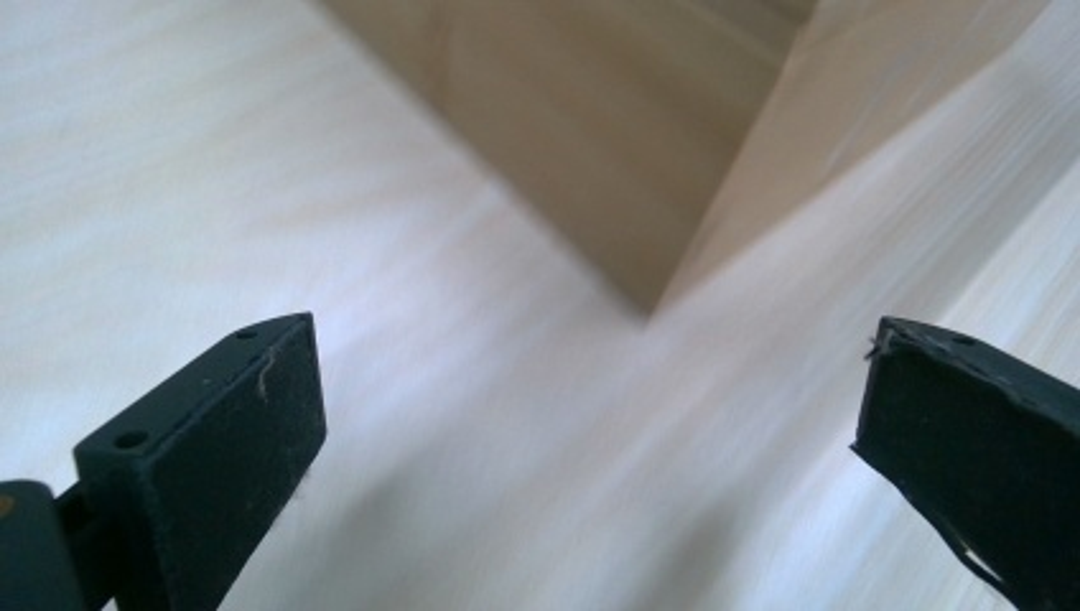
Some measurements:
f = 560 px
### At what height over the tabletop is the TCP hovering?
0.017 m

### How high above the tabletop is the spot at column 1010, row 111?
0.000 m

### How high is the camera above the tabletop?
0.115 m

